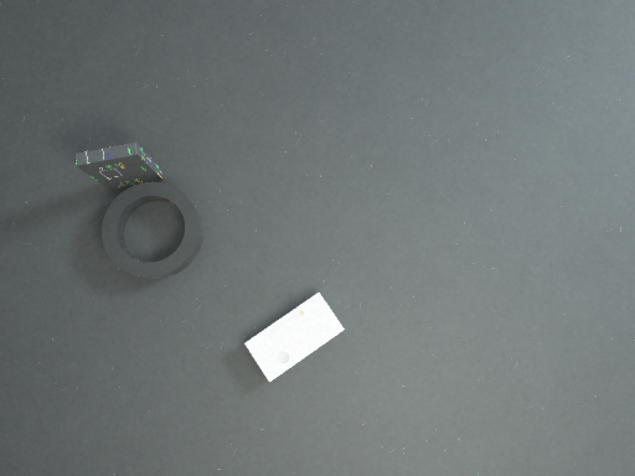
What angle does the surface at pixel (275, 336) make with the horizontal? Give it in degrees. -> 0
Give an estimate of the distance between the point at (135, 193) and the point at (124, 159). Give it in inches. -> 2.5
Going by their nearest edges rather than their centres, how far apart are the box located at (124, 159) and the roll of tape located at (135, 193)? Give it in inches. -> 0.3
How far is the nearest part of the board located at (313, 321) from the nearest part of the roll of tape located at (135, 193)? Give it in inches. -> 4.3
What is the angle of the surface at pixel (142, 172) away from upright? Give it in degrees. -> 0
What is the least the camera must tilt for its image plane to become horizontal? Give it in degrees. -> 10
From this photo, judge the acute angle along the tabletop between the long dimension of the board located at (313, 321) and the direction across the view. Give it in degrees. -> 34
